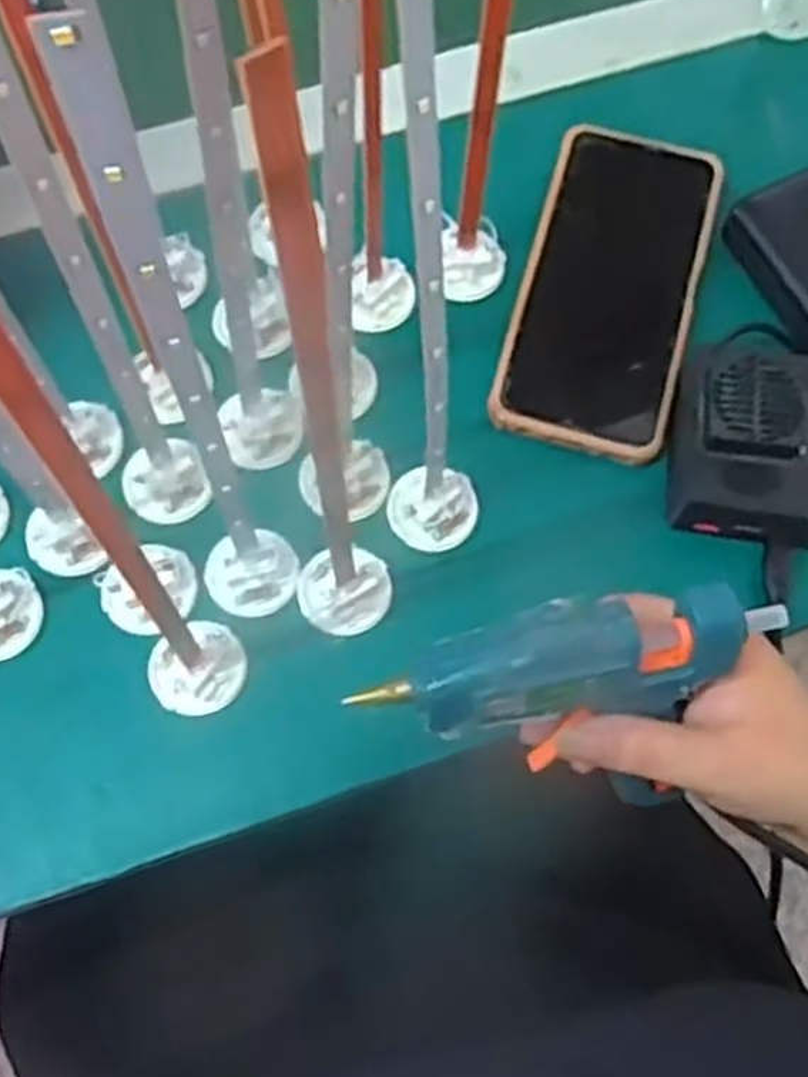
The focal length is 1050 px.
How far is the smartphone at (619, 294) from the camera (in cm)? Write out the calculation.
Edge pixels: (646, 140), (568, 449)
Real size across the view ≈ 14.9 cm
Size in pixels = √((646 - 568)² + (449 - 140)²) = 319 px
Depth = focal length × real size / size in pixels = 1050 × 14.9 / 319 = 49.0 cm
